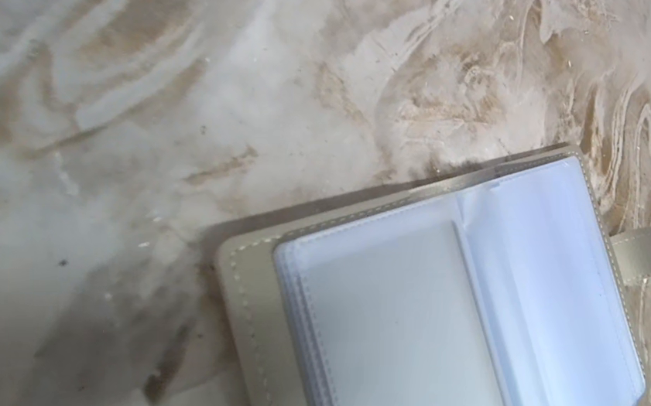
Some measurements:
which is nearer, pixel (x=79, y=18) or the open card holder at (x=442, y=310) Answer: Pixel (x=79, y=18)
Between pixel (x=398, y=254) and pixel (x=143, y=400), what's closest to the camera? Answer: Pixel (x=143, y=400)
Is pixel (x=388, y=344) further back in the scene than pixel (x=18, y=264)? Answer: Yes
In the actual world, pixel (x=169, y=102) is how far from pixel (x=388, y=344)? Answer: About 8 cm
